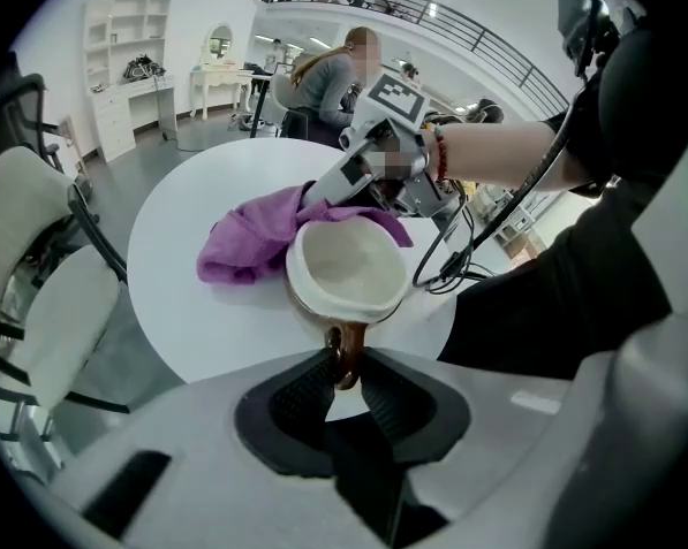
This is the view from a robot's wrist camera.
Input: the depth at the point at <307, 375>? Give it in cm.
Output: Approximately 7.9 centimetres.
Input: How far does the point at <218, 279> sit from the point at <307, 375>? Give it in cm.
Output: Approximately 12.6 centimetres.
Input: I want to know how far the point at <220, 146> is from the camera. Give it in cm.
Output: Approximately 23.7 centimetres.
Input: Tell me how far into the scene the point at <218, 279> sits, measured from the camera. Give it in cm.
Output: Approximately 14.2 centimetres.
Input: ok so the point at <382, 337> and the point at <369, 173>, which one is further away from the camera in this shot
Output: The point at <382, 337>.
Input: What's the distance from my viewpoint to the point at <194, 245>? Give it in cm.
Output: Approximately 15.3 centimetres.
